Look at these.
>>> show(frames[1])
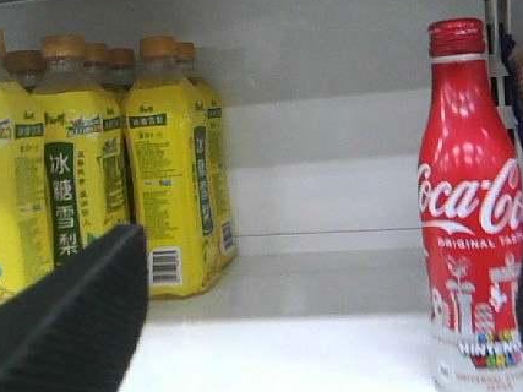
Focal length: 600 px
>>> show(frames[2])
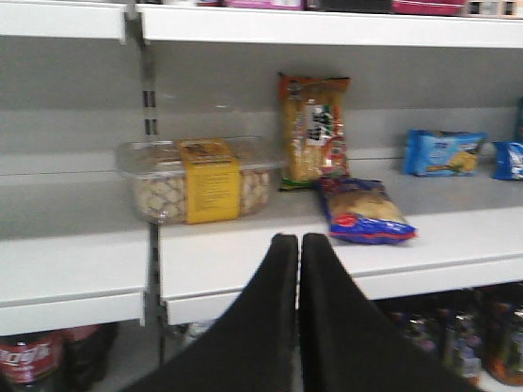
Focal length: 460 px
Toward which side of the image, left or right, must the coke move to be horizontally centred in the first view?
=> left
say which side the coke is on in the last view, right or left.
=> left
